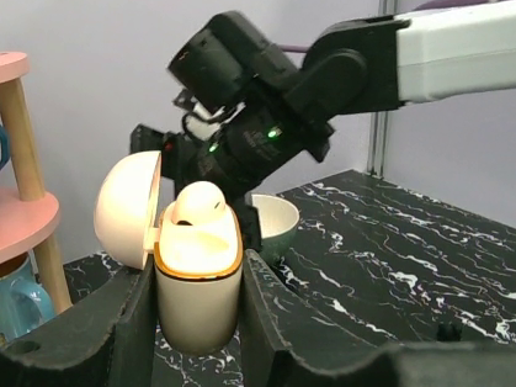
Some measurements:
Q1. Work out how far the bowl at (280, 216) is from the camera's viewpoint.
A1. The depth of the bowl at (280, 216) is 0.776 metres.

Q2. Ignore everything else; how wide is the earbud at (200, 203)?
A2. In reality, the earbud at (200, 203) is 0.014 metres wide.

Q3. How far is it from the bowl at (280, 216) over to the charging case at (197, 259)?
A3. The Euclidean distance from the bowl at (280, 216) to the charging case at (197, 259) measures 0.673 metres.

